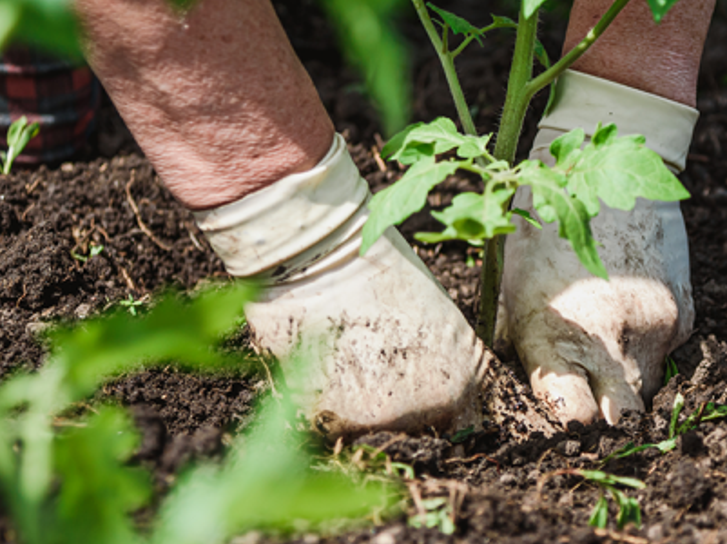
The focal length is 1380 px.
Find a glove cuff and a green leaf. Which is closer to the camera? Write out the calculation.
Glove cuff: at (290, 218), depth ~ 72.2 cm
Green leaf: at (136, 343), depth ~ 48.2 cm
Comparison: 48.2 < 72.2
Closer: green leaf
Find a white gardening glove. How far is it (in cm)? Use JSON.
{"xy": [639, 260], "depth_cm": 81.1}
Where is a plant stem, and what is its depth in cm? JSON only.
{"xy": [521, 82], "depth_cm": 74.3}
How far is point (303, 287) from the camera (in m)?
0.743
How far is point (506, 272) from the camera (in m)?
0.828
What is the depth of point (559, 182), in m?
0.649
